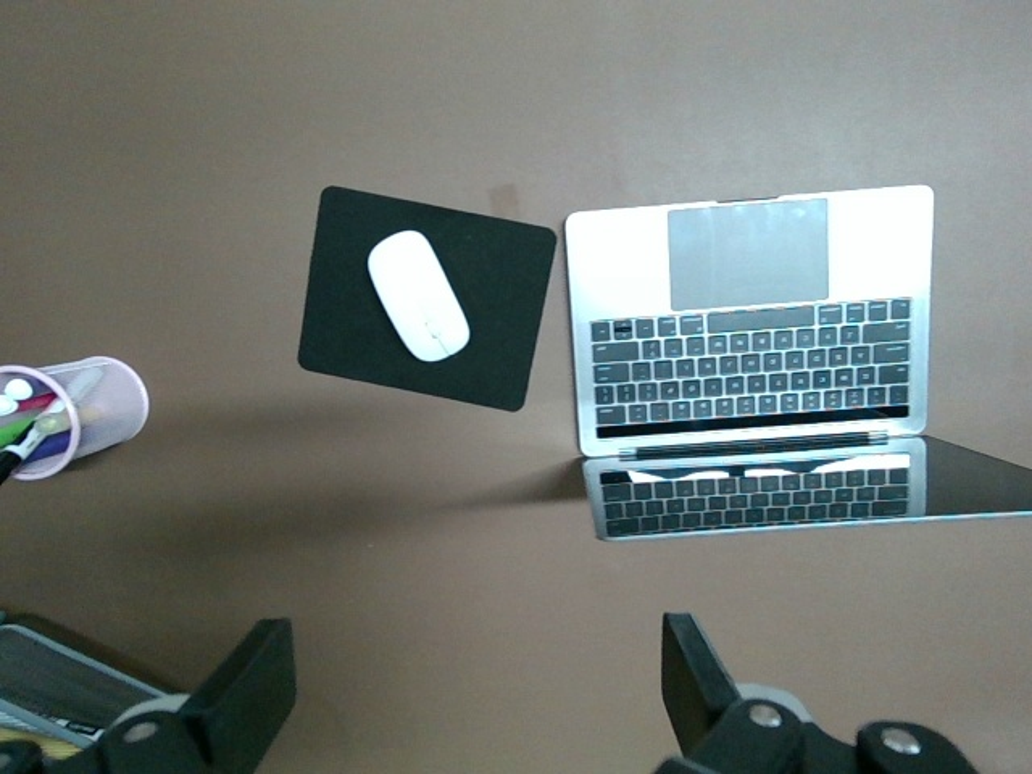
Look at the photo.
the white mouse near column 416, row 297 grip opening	55 mm.
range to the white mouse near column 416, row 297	518 mm.
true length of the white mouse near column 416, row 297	111 mm.
